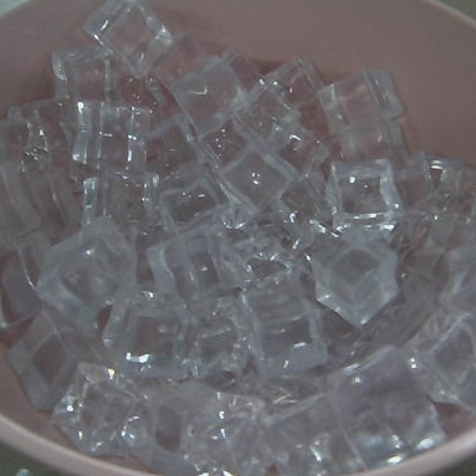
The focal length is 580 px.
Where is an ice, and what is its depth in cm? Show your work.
Position in the image: (124, 24)
Edge pixels: (103, 4), (162, 57)
Span in pixels = √((162 − 103)² + (57 − 4)²) = 79 px
Actual span ≈ 3.0 cm
Depth = focal length × actual span ÷ span in pixels = 580 × 3.0 ÷ 79 = 22.0 cm
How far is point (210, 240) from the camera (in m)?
0.198
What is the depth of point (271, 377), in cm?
17.5
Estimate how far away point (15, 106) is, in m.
0.210
